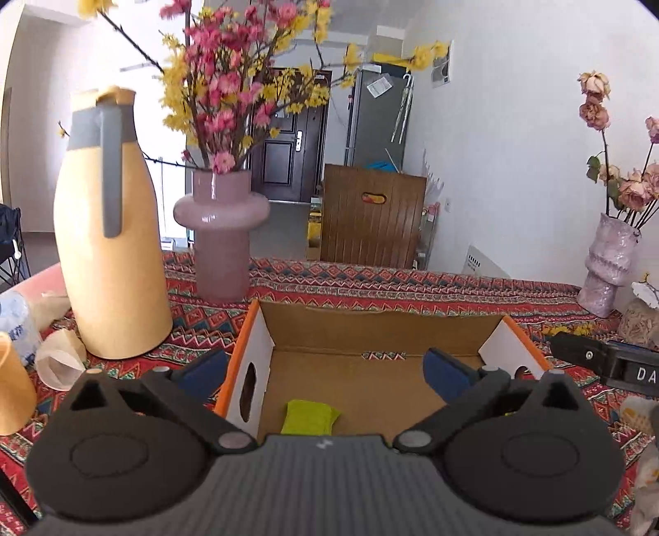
Prompt: I'd like to know which is nearer the camera: the spot at (365,34) or the spot at (407,126).
Response: The spot at (407,126)

Prompt: distance camera the spot at (519,177)
(in m)
Response: Around 1.10 meters

Prompt: Does the spot at (310,130) appear deeper in the image than the spot at (163,462)?
Response: Yes

Prompt: What distance is the spot at (441,177) from the camera at (m)?
Response: Around 1.94 meters

Prompt: distance camera the spot at (299,523)
(in m)
Response: Around 0.04 meters

